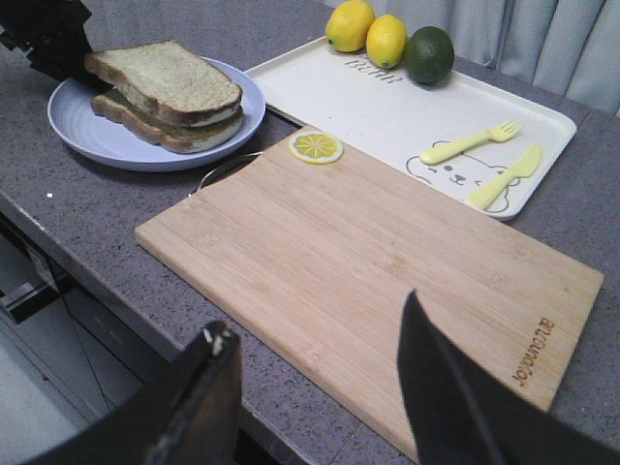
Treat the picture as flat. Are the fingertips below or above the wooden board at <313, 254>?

Below

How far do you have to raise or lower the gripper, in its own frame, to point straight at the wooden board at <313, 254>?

Down by 9.5 cm

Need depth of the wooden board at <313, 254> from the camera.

Roughly 39.8 cm

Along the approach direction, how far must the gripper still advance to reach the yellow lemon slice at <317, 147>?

Roughly 39.8 cm

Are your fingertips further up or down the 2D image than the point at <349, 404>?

Up

